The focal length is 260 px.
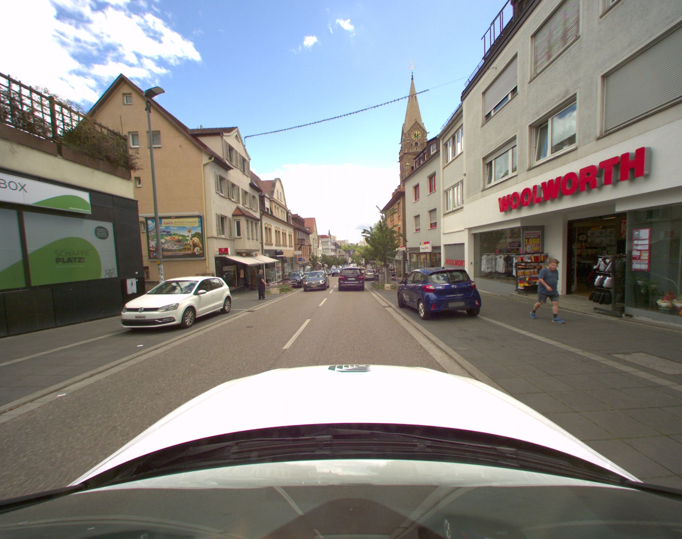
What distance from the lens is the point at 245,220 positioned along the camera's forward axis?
2057 cm

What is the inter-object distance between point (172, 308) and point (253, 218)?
16.4 metres

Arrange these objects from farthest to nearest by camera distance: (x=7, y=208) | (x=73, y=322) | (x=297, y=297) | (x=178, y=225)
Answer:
(x=178, y=225), (x=297, y=297), (x=73, y=322), (x=7, y=208)

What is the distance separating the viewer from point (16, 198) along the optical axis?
6.71 m

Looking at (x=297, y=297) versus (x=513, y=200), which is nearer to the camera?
(x=513, y=200)

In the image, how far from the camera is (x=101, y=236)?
9179 mm

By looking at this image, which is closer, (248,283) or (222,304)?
(222,304)

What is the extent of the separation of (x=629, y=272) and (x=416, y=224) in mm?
18630

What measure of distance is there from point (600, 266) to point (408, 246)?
19722mm

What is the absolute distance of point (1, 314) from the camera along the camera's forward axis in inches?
253

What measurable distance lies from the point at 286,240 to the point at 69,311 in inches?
1208

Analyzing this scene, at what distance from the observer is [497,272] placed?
13.7m

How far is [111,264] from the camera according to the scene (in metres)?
9.44

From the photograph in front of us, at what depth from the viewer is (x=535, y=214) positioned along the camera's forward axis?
886 cm

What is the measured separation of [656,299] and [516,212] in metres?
4.76

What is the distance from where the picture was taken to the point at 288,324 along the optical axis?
7278 millimetres

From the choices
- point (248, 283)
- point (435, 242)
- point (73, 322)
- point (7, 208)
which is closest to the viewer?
point (7, 208)

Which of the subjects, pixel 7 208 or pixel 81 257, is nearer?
pixel 7 208

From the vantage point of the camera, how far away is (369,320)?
7.40 metres

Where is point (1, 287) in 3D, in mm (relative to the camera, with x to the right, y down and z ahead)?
(-8705, 472, 6453)

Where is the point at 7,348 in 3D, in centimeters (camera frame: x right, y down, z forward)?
(-730, 171, 551)

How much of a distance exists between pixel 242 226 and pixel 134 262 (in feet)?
33.5

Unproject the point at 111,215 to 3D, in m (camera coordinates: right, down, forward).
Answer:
(-8.76, -1.93, 9.54)
